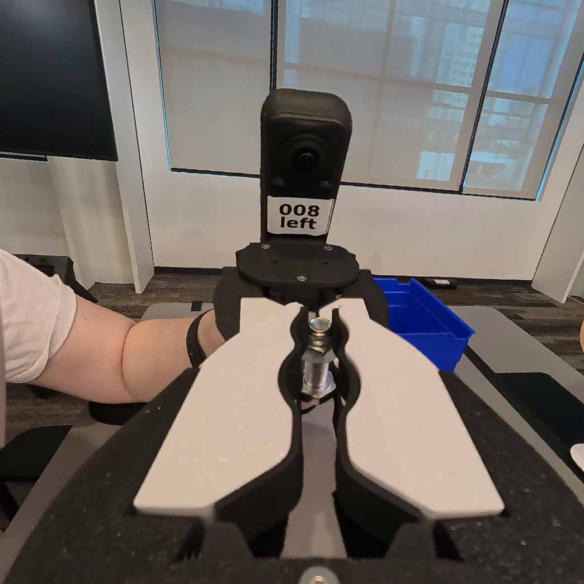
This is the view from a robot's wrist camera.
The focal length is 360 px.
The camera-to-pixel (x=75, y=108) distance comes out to 144 centimetres.
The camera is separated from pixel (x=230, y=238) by 295 centimetres.
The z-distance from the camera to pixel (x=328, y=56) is 266 centimetres.
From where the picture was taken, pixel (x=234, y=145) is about 280 centimetres away.
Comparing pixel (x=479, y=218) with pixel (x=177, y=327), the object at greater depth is pixel (x=479, y=218).
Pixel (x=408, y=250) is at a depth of 311 centimetres.
